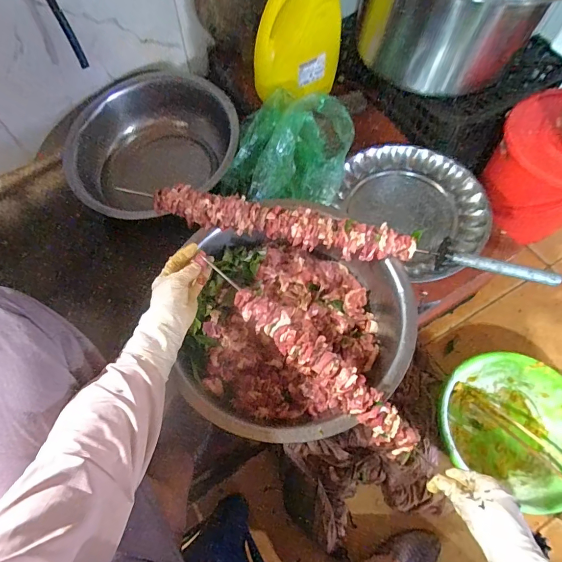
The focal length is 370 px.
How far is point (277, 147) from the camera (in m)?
0.771
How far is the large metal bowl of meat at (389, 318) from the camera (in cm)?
64.4
